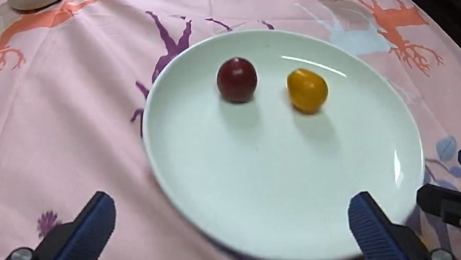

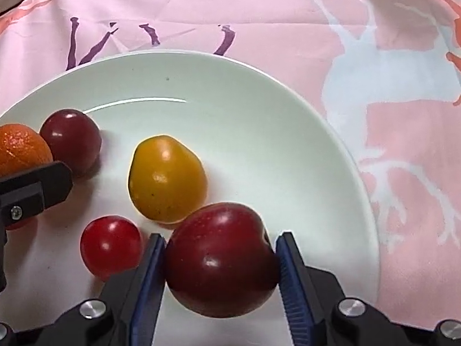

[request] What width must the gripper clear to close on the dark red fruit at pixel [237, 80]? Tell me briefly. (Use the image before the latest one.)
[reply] Looks like 0.038 metres.
